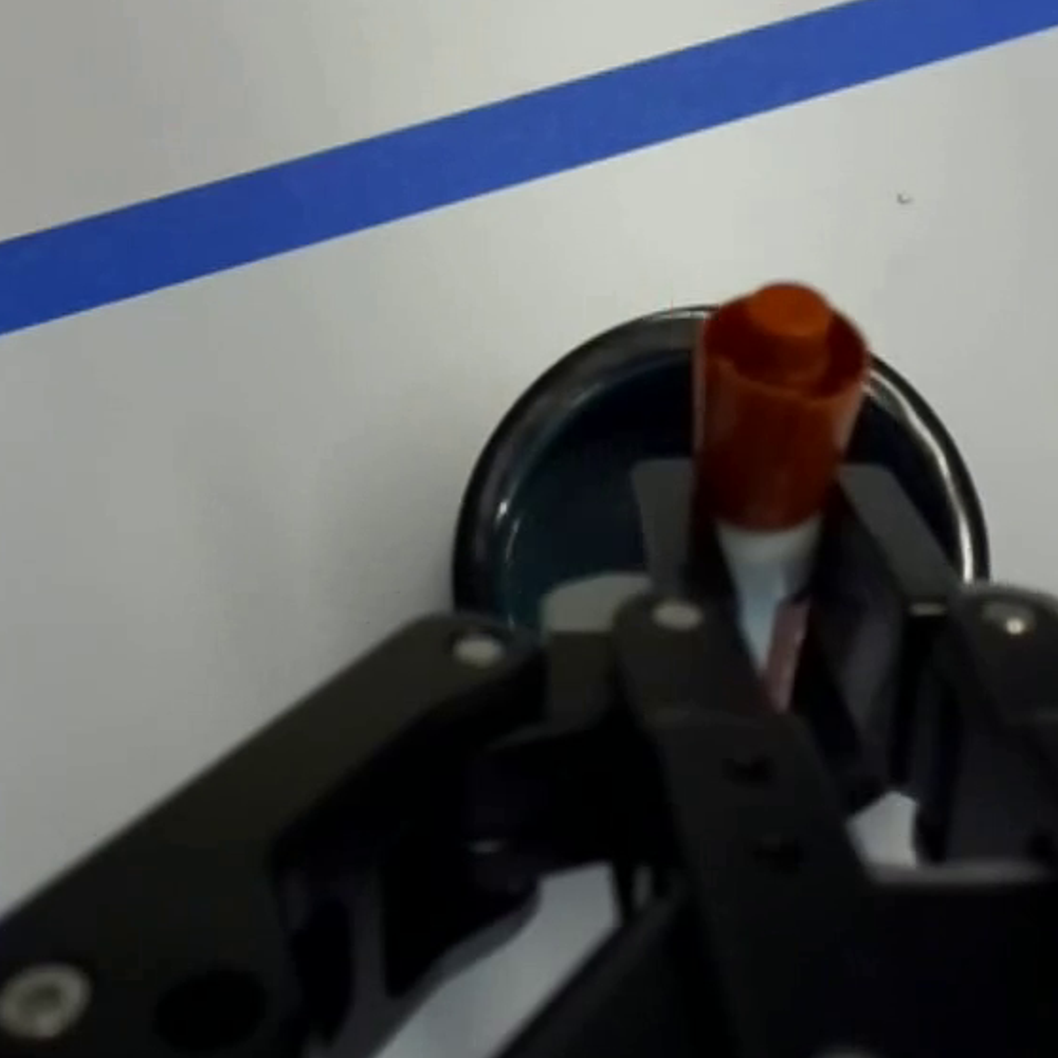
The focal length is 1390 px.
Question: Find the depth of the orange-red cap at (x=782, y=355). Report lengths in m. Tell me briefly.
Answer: The depth of the orange-red cap at (x=782, y=355) is 0.146 meters.

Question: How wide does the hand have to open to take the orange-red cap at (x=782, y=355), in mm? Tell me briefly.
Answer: The real-world width of the orange-red cap at (x=782, y=355) is close to 18 millimeters.

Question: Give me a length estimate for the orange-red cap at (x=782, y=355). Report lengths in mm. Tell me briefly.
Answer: The longest visible dimension of the orange-red cap at (x=782, y=355) is 28 millimeters.

